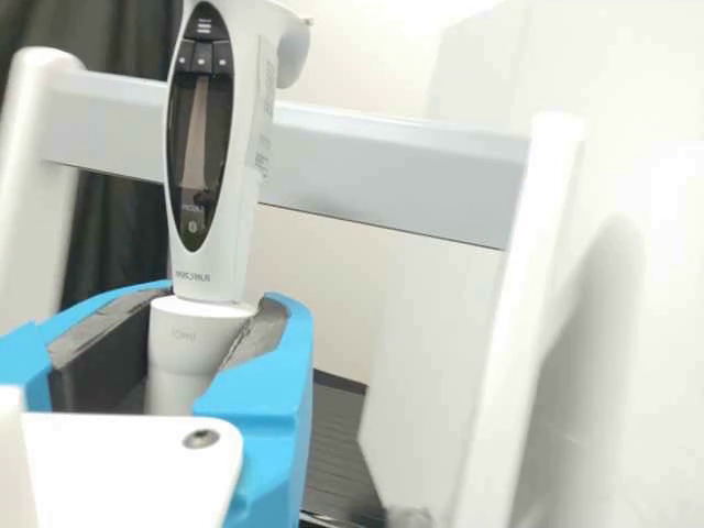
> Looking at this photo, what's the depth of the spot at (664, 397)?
The camera is 7.9 in from the spot at (664, 397).
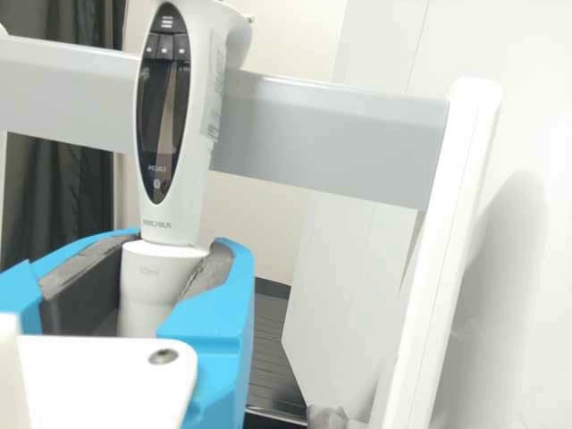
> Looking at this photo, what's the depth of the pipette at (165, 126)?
The camera is 4.6 in from the pipette at (165, 126).
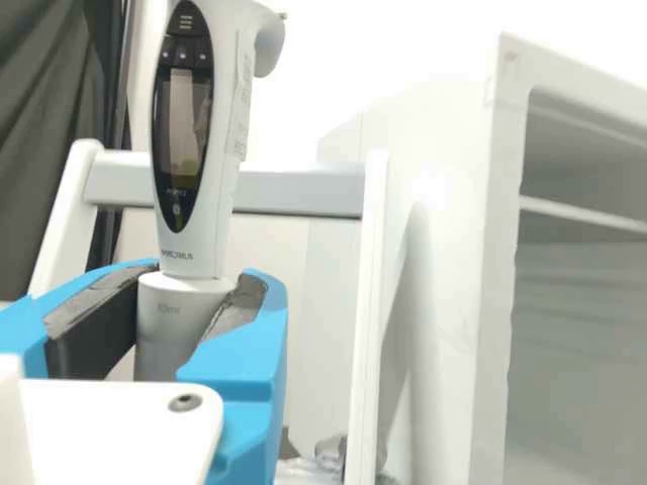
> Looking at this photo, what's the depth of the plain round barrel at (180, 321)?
The camera is 4.7 in from the plain round barrel at (180, 321).
